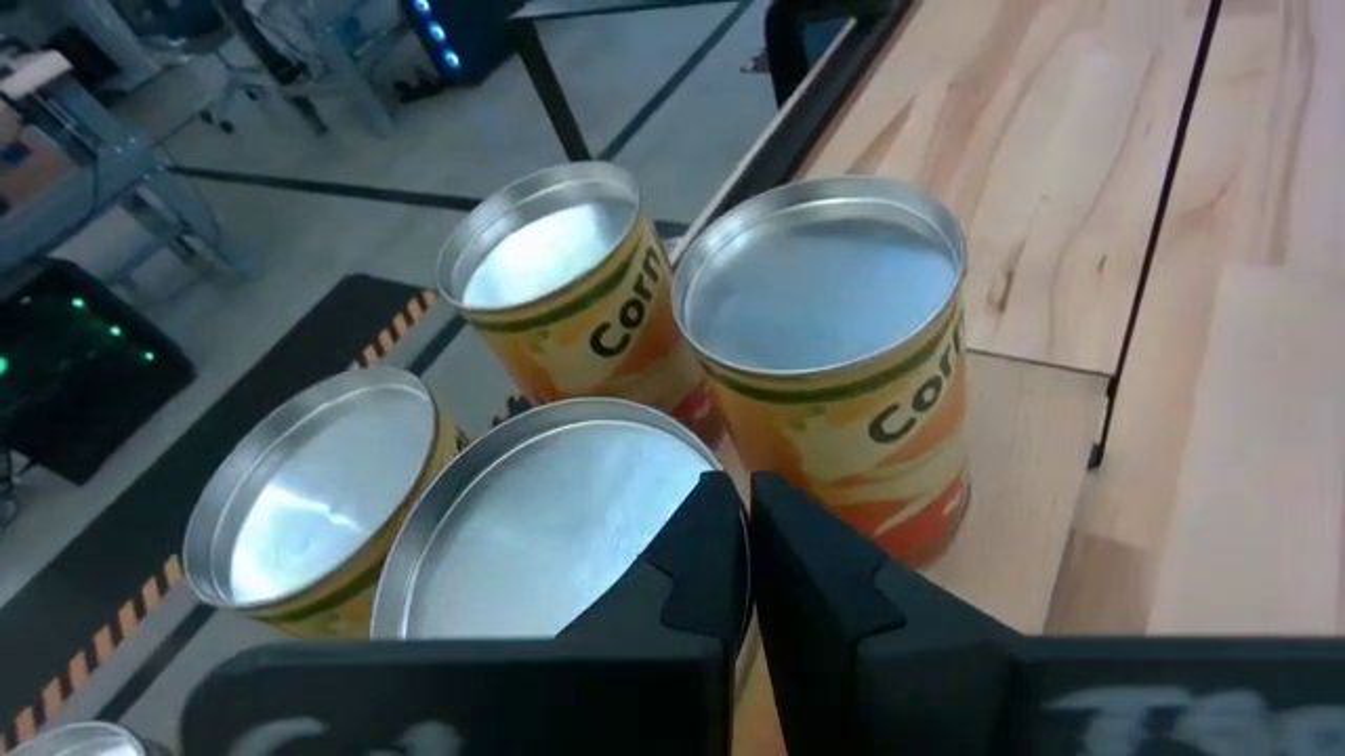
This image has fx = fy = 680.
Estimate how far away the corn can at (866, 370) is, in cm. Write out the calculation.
Physical span ≈ 6.0 cm
Opposite edges: (708, 375), (965, 368)
Apparent span = √((965 - 708)² + (375 - 368)²) = 257 px
Depth = focal length × physical span / apparent span = 680 × 6.0 / 257 = 15.9 cm
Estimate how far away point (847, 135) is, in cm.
44.7
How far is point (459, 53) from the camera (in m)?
2.897
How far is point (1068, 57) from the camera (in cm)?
42.9
